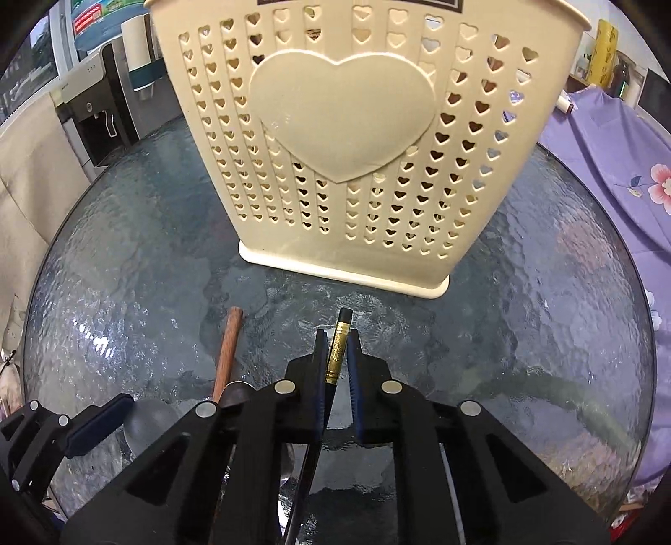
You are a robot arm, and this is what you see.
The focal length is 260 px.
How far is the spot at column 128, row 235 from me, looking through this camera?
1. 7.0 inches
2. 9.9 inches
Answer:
1.
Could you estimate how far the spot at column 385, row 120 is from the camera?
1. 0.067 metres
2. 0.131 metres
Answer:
1.
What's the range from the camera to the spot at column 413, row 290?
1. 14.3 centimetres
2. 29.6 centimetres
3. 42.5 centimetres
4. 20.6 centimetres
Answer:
1.
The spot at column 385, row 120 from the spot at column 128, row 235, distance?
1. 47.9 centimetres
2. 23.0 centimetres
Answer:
2.
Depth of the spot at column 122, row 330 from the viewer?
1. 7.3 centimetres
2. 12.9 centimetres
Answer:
2.
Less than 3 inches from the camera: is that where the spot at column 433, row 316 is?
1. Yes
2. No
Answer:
2.
